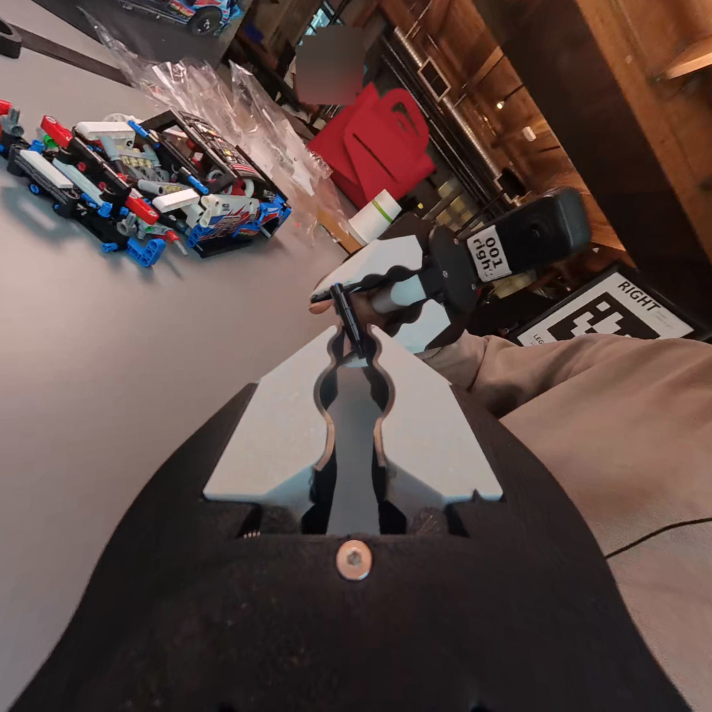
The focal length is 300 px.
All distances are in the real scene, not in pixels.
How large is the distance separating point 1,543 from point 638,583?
296mm

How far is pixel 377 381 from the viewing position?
4.06 inches

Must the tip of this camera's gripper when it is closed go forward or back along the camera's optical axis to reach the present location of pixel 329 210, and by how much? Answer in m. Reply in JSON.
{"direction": "forward", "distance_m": 0.410}

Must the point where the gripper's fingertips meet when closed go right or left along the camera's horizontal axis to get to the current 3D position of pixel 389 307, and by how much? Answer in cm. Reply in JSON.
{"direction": "right", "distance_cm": 2.8}

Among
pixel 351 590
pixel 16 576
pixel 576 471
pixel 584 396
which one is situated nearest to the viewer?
pixel 351 590

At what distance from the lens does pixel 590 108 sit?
309.2cm

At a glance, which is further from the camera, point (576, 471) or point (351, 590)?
point (576, 471)

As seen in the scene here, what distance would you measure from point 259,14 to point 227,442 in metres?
6.008

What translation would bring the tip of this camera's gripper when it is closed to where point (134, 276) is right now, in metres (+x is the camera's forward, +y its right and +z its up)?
(0.055, -0.154, 0.041)

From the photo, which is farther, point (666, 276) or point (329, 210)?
point (666, 276)

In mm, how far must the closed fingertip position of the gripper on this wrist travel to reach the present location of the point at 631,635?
128

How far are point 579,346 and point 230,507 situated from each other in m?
0.413

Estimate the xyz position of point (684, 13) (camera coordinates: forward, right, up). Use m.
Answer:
(2.505, 2.751, 2.875)

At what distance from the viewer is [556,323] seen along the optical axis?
773mm

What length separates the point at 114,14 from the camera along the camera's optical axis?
38.4 centimetres

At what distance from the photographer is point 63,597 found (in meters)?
0.103

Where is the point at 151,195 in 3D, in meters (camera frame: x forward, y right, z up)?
(0.234, -0.160, 0.125)

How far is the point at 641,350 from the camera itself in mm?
304

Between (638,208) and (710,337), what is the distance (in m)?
4.179

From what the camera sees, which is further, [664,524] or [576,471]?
[576,471]

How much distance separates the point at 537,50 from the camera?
2926mm

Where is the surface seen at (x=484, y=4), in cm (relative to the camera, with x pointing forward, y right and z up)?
(289.0, 124.3, 340.3)

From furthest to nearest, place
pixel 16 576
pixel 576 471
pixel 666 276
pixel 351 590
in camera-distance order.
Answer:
pixel 666 276 → pixel 576 471 → pixel 16 576 → pixel 351 590

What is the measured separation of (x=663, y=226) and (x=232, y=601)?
5.123m

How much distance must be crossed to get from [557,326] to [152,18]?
0.957 metres

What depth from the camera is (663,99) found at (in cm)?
283.9

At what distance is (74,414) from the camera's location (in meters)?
0.136
